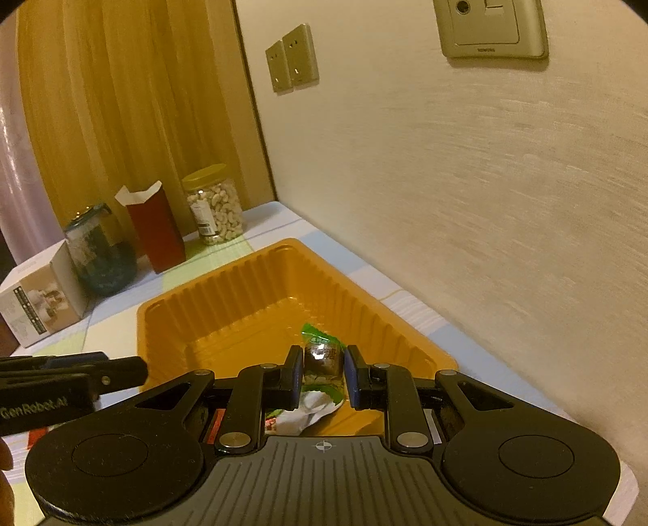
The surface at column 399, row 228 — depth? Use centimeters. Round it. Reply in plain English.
From the viewpoint of this photo, the surface at column 399, row 228 is 32 cm away.
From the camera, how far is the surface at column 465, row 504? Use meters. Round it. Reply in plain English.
The surface at column 465, row 504 has a depth from the camera of 0.04 m.
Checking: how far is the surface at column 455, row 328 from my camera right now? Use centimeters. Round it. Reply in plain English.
The surface at column 455, row 328 appears at a camera distance of 28 cm.
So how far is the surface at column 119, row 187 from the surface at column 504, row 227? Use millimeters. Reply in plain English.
distance from the surface at column 119, row 187 to the surface at column 504, row 227 is roughly 658 mm
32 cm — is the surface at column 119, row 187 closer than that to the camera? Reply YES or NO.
NO
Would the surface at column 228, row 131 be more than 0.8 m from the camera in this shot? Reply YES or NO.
NO
